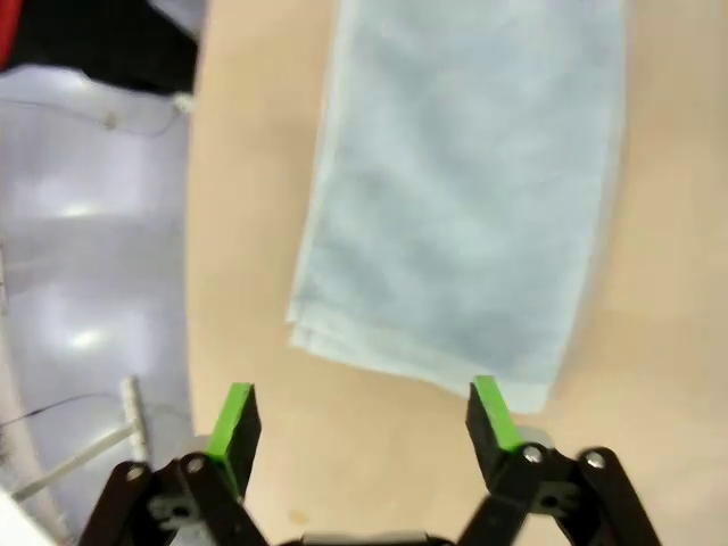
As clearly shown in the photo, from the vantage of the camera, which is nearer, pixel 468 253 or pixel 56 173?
pixel 468 253

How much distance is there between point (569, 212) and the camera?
204 mm

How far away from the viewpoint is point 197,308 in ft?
0.984

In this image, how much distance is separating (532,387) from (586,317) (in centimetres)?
5.3

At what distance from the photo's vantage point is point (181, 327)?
148.3cm

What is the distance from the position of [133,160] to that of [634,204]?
1.683 metres

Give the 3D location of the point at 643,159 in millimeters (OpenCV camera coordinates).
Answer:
(155, -67, 183)

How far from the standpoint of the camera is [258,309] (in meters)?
0.280

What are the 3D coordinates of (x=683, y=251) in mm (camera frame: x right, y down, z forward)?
(184, -17, 185)

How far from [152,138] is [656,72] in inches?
62.98

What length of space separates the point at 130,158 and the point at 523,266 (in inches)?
65.17

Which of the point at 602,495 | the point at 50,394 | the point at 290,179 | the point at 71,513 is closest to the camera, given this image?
the point at 602,495

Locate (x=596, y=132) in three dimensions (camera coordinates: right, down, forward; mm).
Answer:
(127, -80, 189)

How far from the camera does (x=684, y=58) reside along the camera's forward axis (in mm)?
158

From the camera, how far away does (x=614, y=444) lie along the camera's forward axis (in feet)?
0.716

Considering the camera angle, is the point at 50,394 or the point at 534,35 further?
the point at 50,394

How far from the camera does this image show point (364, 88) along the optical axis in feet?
0.740

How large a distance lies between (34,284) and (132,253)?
1000mm

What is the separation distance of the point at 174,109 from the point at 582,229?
1.502 metres

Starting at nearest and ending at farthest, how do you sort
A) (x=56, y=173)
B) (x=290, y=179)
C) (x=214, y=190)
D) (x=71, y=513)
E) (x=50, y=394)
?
(x=290, y=179) → (x=214, y=190) → (x=56, y=173) → (x=50, y=394) → (x=71, y=513)

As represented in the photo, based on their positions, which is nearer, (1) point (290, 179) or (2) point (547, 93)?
(2) point (547, 93)

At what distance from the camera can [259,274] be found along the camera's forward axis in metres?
0.275

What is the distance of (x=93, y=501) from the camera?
6.872 ft
